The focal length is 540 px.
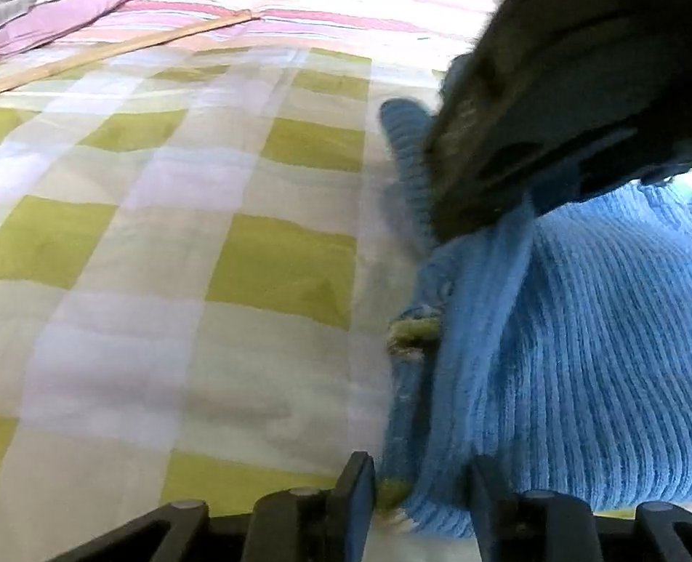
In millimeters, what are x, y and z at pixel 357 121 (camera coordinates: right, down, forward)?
(6, -103, 339)

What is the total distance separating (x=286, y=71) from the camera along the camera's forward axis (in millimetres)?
398

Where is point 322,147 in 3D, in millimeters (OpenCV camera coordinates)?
(-14, -75, 301)

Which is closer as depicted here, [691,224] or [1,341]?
[1,341]

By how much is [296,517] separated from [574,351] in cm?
14.2

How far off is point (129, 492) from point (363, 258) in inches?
5.29

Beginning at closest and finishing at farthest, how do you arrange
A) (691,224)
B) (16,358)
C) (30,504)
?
(30,504) < (16,358) < (691,224)

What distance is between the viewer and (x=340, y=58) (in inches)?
17.93

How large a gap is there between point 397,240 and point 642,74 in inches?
6.54

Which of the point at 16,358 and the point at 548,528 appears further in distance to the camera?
the point at 16,358

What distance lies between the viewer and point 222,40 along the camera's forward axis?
1.608 ft

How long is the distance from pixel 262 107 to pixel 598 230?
215 millimetres

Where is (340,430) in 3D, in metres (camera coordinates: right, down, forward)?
(-0.002, 0.048, 0.169)

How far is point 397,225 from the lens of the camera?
0.835 ft

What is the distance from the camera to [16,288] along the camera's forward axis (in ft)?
0.626

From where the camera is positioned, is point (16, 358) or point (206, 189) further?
point (206, 189)

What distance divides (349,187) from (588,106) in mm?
182

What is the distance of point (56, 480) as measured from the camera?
0.463 ft

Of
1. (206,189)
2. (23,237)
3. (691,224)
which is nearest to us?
(23,237)

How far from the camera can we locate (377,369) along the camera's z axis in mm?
188

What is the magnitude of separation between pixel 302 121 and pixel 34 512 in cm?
26.2

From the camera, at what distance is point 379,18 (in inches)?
24.74

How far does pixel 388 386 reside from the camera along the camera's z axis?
0.602 feet
